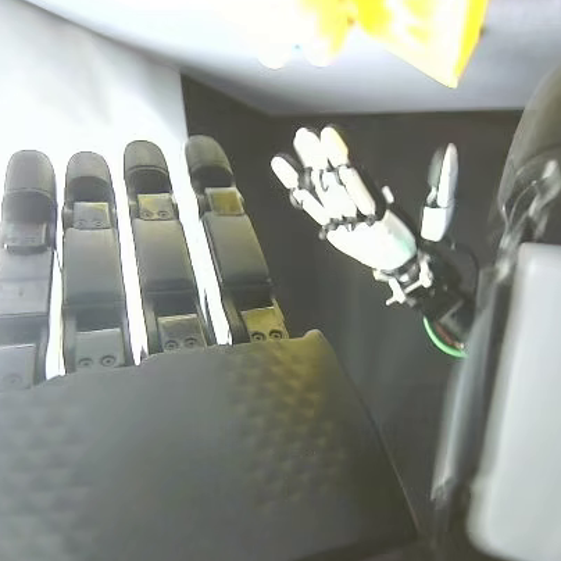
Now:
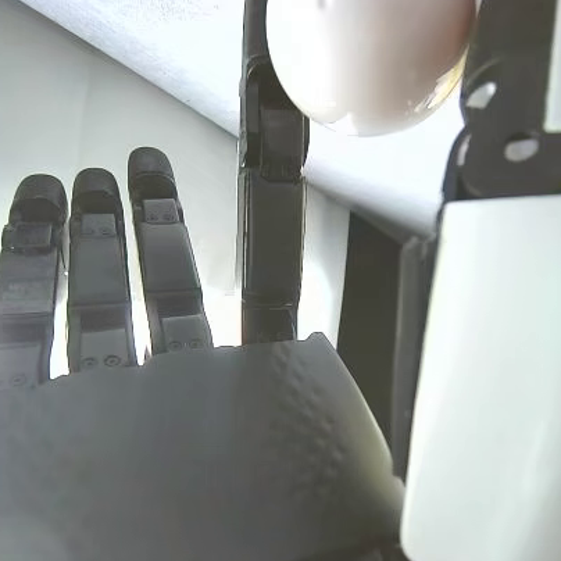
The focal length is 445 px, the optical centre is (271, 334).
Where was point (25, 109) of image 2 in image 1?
out of view
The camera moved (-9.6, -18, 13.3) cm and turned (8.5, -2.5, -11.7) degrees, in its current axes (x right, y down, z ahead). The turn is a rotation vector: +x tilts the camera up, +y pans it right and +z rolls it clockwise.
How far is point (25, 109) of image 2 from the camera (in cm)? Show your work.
Same point in image 1: out of view, so can't triangulate
Estimated depth ≈ 22.2 cm
